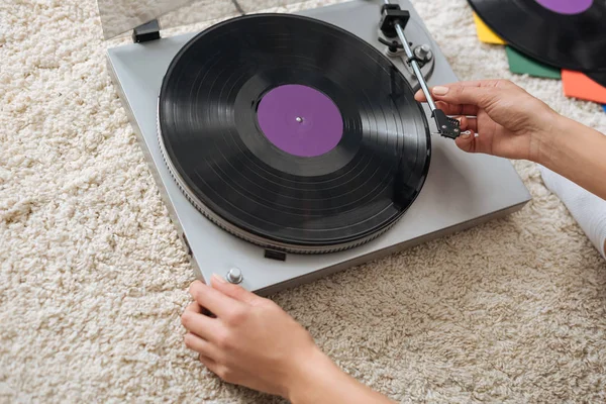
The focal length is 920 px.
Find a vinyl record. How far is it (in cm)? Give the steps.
Position in the image: (293, 133)
Edge pixels: (166, 79), (420, 188)
Span in pixels = sqrt((420 - 166)**2 + (188 - 79)**2) = 276 px
True span ~ 30.1 cm
Depth = focal length * true span / span in pixels = 920 * 30.1 / 276 = 100.3 cm
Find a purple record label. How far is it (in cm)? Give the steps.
Position in the image: (300, 120)
Edge pixels: (259, 103), (340, 137)
Span in pixels = sqrt((340 - 259)**2 + (137 - 103)**2) = 88 px
True span ~ 9.8 cm
Depth = focal length * true span / span in pixels = 920 * 9.8 / 88 = 102.5 cm
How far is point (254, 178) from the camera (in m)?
0.97
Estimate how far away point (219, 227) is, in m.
0.96
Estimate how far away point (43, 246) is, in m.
0.97
